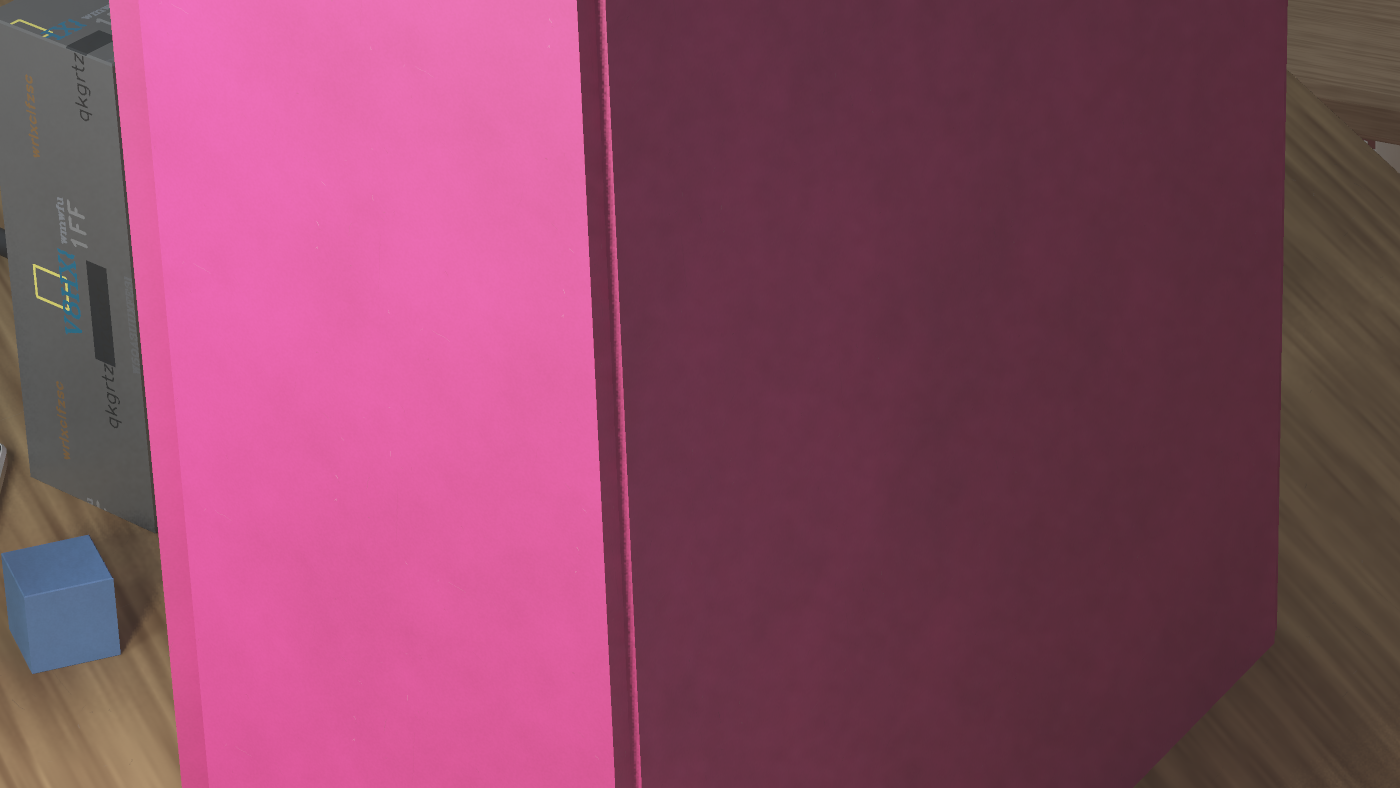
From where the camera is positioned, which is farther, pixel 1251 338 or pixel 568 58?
pixel 1251 338

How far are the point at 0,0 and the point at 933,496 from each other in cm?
87.5

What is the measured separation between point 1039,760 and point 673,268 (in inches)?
14.03

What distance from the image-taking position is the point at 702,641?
175.1 centimetres

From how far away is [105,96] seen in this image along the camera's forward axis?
2.131m

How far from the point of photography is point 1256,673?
2.111m

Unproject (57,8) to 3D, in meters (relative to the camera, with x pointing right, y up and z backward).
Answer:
(-0.234, 0.140, -2.162)

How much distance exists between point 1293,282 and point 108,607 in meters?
0.515

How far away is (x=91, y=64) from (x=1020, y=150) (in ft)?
1.386

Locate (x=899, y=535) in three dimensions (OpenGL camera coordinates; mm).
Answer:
(62, -44, -1847)

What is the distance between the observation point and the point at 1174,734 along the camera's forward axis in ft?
6.791

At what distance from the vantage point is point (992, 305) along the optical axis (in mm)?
1864

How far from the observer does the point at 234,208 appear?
1712 mm

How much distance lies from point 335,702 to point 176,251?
149 mm

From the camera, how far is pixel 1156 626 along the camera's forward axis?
203.4cm

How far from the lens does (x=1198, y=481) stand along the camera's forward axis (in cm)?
203.5

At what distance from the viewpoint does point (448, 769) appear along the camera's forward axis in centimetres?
176.8

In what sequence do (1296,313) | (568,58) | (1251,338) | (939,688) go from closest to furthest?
(568,58) → (939,688) → (1251,338) → (1296,313)

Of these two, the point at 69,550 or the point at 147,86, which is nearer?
the point at 147,86

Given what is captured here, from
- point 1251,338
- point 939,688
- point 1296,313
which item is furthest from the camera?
point 1296,313

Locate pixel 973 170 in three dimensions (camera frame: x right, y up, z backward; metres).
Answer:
(0.084, 0.069, -1.829)

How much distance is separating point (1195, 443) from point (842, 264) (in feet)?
0.952
